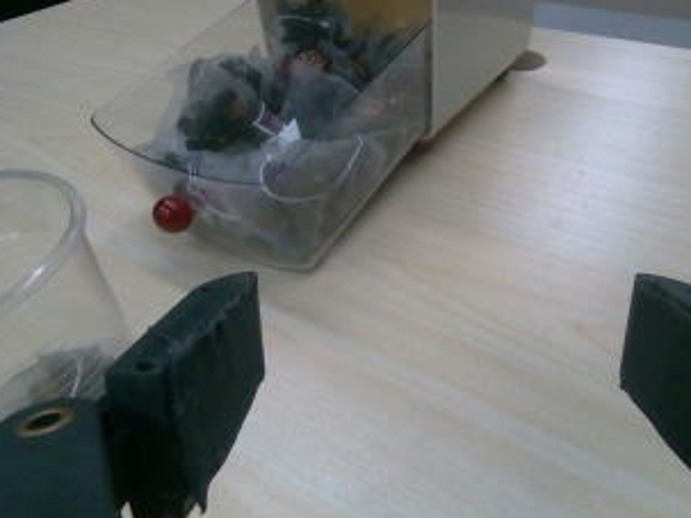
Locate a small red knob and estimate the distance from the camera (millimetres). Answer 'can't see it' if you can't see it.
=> 174,215, 233 mm
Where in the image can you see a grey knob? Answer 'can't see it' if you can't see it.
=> can't see it
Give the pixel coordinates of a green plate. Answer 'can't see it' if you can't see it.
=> can't see it
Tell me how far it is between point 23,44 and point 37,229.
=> 465 mm.
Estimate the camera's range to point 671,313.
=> 76 mm.
